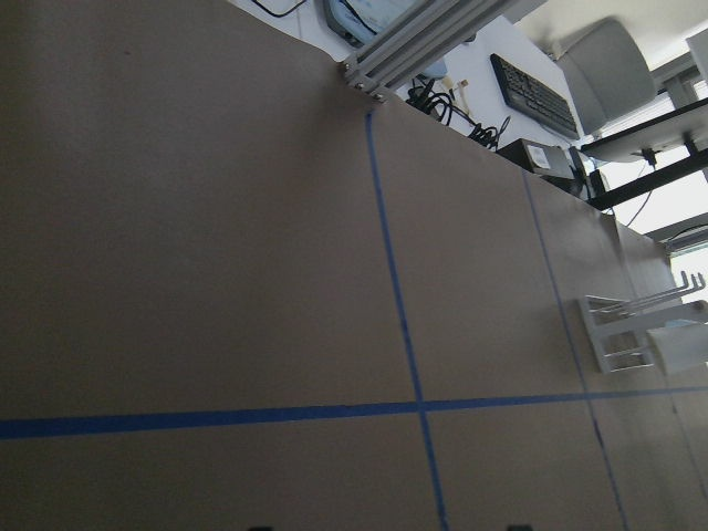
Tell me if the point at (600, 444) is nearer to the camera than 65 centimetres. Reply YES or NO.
NO
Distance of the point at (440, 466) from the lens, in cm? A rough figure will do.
57 centimetres
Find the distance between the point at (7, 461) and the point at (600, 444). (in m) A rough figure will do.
0.88 metres
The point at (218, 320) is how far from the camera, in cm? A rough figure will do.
41 centimetres
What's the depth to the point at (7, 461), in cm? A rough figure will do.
28 centimetres
